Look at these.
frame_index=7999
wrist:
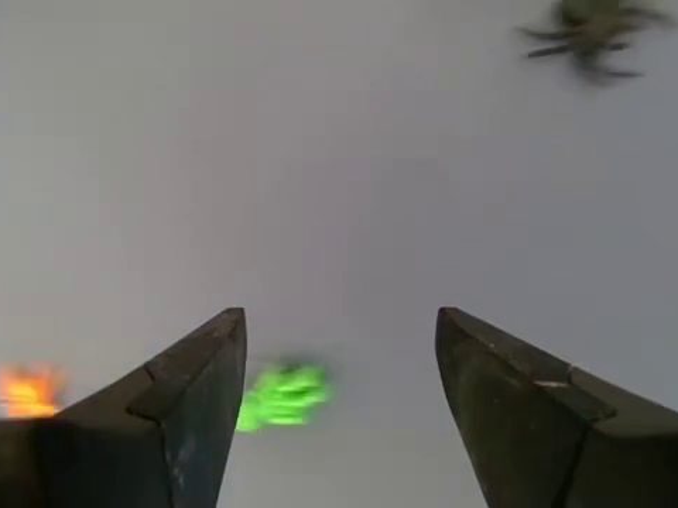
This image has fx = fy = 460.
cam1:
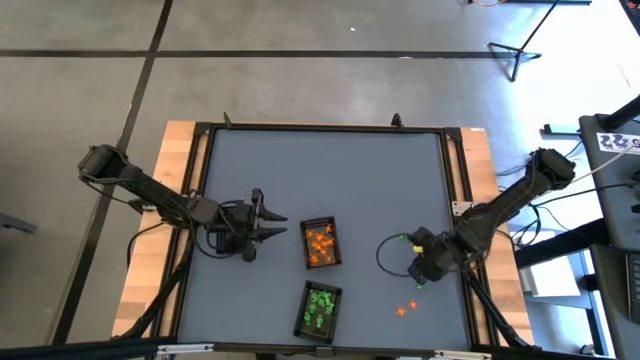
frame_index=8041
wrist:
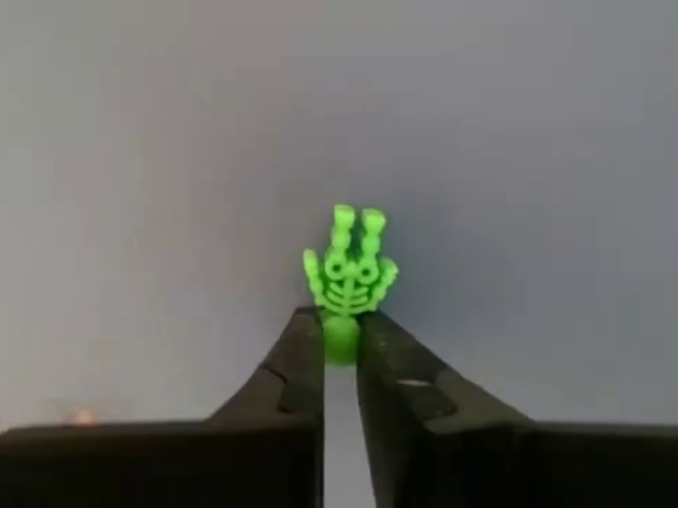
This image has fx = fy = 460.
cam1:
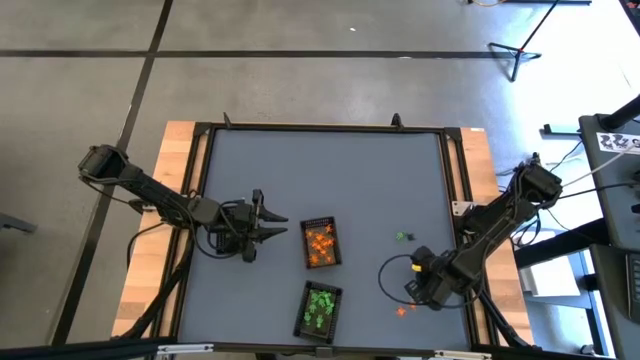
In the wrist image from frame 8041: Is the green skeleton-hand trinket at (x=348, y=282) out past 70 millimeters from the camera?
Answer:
Yes.
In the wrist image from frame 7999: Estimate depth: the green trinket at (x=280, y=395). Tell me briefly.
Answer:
The depth of the green trinket at (x=280, y=395) is 168 millimeters.
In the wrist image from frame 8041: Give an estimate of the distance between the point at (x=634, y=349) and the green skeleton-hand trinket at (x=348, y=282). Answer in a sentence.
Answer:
The point at (x=634, y=349) and the green skeleton-hand trinket at (x=348, y=282) sit about 75 millimeters from each other.
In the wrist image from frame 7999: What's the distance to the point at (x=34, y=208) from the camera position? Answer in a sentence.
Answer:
Measured from the camera, the point at (x=34, y=208) is 166 millimeters away.
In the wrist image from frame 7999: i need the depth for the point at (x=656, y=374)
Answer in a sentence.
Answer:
The point at (x=656, y=374) has a depth from the camera of 147 millimeters.
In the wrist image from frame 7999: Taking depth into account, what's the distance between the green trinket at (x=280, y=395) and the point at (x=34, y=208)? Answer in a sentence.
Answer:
The estimated distance from the point at (x=34, y=208) to the green trinket at (x=280, y=395) is 118 millimeters.
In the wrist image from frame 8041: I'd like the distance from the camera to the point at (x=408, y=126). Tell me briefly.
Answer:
The point at (x=408, y=126) sits 106 millimeters from the camera.
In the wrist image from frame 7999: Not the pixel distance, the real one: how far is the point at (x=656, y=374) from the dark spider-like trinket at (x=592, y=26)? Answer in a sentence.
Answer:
The Euclidean distance from the point at (x=656, y=374) to the dark spider-like trinket at (x=592, y=26) measures 104 millimeters.
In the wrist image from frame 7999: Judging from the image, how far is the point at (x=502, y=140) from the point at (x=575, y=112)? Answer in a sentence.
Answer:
The direct distance between the point at (x=502, y=140) and the point at (x=575, y=112) works out to 20 millimeters.
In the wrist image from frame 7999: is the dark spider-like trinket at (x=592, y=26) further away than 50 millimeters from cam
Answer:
Yes.
